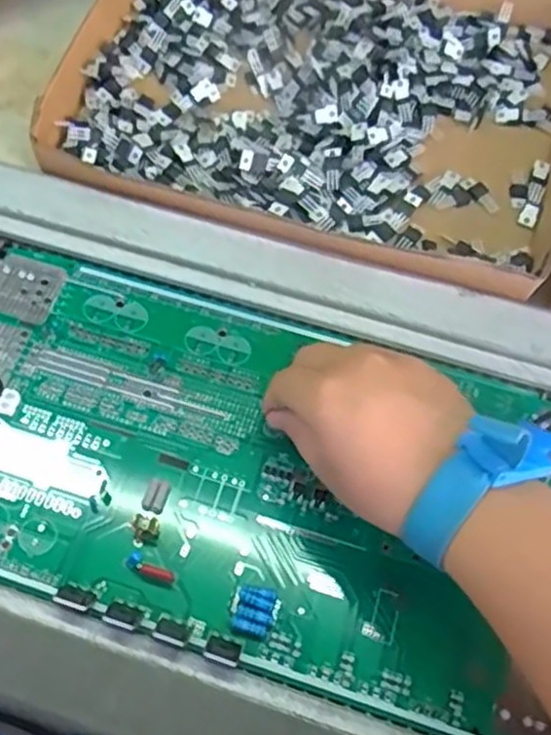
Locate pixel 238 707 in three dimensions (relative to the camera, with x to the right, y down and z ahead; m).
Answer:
(-0.015, 0.144, 0.289)

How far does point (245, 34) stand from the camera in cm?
50.1

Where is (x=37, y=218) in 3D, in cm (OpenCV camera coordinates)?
(-14.0, -8.7, 41.4)

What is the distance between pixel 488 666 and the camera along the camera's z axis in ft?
1.05

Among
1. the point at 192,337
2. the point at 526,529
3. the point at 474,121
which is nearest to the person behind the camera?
the point at 526,529

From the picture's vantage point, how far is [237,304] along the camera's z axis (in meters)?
0.41

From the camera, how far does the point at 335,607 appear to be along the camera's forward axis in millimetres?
327

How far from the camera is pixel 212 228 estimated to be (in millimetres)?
415

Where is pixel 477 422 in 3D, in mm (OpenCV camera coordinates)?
(74, 21, 272)

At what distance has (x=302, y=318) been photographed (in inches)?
15.93

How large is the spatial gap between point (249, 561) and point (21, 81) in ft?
1.20

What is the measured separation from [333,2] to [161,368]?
301 mm

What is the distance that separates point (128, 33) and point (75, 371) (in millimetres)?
257

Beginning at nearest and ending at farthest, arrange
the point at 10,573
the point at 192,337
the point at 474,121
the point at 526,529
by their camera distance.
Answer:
the point at 526,529 < the point at 10,573 < the point at 192,337 < the point at 474,121

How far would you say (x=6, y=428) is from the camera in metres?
0.35

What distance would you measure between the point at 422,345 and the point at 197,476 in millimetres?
144

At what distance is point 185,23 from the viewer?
50.3 centimetres

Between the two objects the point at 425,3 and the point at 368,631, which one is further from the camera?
the point at 425,3

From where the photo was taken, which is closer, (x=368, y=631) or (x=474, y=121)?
(x=368, y=631)

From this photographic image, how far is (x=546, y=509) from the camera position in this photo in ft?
0.92

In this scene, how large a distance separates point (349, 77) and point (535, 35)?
0.476ft

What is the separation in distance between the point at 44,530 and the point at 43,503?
14mm

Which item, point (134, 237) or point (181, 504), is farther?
point (134, 237)
